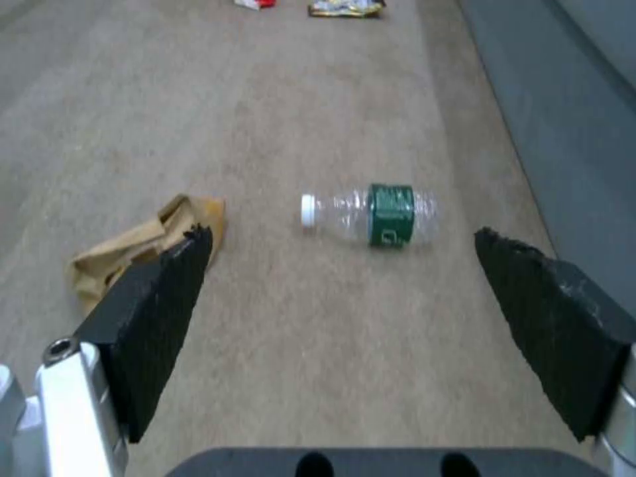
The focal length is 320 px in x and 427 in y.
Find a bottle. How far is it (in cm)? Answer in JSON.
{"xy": [378, 216], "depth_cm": 39.7}
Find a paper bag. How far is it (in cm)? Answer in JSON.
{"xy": [96, 269], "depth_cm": 33.1}
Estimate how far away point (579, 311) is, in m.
0.078
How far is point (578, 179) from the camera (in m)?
0.407
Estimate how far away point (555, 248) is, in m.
0.446
